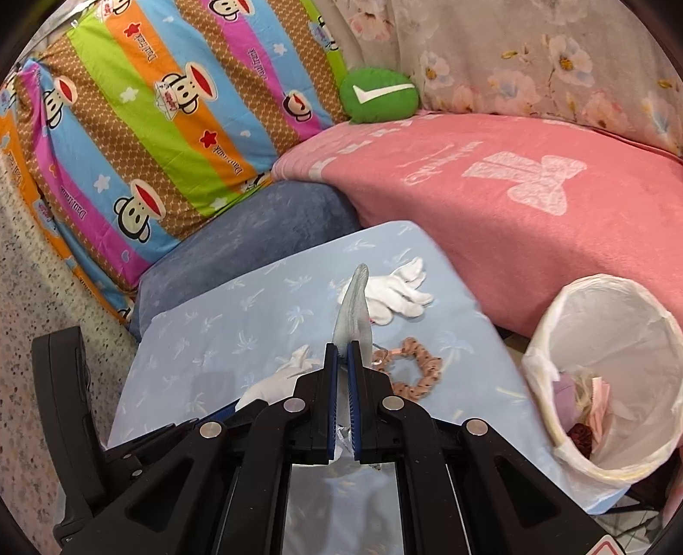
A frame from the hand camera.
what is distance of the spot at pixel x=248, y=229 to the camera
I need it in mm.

739 mm.

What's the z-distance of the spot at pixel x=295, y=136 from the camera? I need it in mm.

998 mm.

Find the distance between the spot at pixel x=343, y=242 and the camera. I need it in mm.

485 mm.

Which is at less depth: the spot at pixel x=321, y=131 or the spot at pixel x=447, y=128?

The spot at pixel x=447, y=128.

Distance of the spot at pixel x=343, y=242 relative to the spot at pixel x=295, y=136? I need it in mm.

758 mm.

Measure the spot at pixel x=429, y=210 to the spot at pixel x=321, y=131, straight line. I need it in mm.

825 mm.

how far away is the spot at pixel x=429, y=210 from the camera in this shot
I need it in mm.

466 mm.

